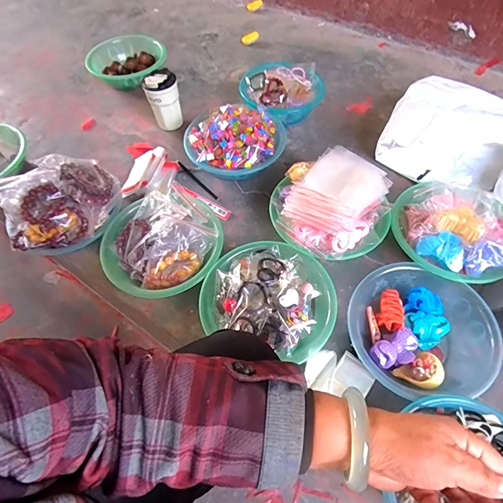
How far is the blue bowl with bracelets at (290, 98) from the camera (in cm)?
95.6
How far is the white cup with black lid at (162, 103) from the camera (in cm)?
91.5
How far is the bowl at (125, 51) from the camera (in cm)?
107.7
